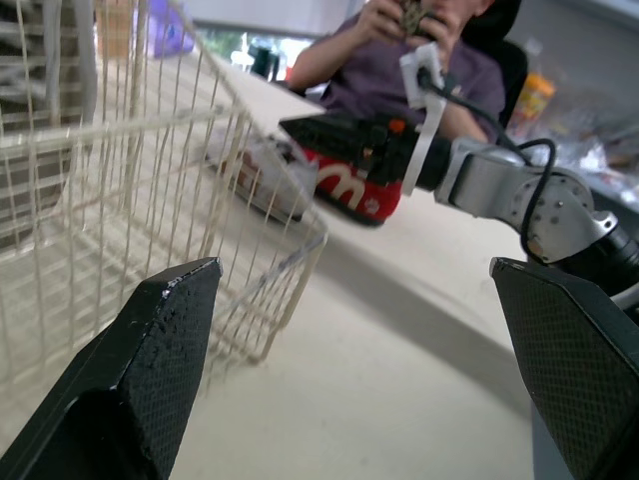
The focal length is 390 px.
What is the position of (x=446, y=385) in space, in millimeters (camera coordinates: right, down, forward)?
(87, 102, 275)

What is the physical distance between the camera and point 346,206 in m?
0.396

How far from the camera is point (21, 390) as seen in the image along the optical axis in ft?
0.557

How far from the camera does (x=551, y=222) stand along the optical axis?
0.924ft

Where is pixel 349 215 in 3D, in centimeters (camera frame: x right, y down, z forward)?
(2.8, -2.4, 39.9)

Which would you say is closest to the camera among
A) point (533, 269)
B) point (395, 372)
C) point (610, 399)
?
point (610, 399)

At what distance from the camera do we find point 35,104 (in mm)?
196

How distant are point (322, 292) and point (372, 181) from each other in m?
0.097

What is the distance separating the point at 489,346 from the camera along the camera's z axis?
0.327 metres

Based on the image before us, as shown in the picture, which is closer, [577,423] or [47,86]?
[577,423]

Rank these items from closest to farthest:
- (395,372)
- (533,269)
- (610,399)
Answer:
(610,399), (533,269), (395,372)

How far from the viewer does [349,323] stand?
287 millimetres

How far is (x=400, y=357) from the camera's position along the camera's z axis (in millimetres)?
279

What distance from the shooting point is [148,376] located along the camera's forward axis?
6.3 centimetres

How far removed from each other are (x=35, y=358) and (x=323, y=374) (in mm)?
151

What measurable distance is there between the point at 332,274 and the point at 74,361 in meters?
0.267

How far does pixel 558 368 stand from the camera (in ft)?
0.240

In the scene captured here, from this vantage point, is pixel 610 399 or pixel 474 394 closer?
pixel 610 399

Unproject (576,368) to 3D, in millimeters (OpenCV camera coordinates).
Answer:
(45, 23, 69)

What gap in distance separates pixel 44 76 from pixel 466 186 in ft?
0.887

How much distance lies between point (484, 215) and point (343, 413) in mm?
181

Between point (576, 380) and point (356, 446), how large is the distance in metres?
0.171
